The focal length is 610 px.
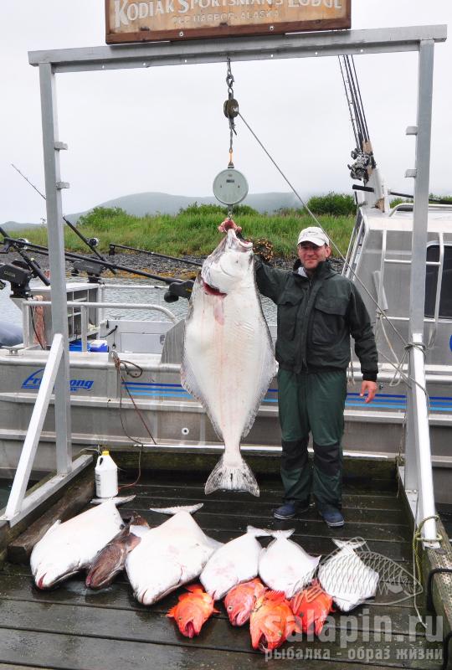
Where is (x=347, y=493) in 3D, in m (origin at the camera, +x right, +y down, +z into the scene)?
(0.89, 1.16, 4.44)

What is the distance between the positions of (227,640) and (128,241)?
31.0m

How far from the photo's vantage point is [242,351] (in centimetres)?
388

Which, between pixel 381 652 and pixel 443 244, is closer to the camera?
pixel 381 652

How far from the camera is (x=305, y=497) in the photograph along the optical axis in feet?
13.5

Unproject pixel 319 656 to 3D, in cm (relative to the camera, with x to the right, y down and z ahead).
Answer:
(41, 141, 267)

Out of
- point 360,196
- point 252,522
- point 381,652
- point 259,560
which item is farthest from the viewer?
point 360,196

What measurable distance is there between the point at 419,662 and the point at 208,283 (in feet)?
7.53

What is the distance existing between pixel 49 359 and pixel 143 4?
238cm

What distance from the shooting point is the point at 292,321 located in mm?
3912

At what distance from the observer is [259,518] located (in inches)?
159

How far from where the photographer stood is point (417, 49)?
3760 mm

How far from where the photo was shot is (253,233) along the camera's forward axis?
72.7 feet

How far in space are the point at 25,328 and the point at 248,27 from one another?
4093 mm

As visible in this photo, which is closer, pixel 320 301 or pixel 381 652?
pixel 381 652

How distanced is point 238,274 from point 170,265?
27.6 meters

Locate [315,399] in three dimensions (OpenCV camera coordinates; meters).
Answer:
(0.57, 0.41, 3.88)

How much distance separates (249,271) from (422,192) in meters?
1.21

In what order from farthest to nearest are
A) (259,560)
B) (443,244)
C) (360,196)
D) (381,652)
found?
(360,196)
(443,244)
(259,560)
(381,652)

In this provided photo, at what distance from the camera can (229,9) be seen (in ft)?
12.3

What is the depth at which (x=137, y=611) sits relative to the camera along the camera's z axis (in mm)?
3006

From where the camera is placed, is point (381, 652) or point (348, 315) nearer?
point (381, 652)

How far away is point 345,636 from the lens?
2.79 meters
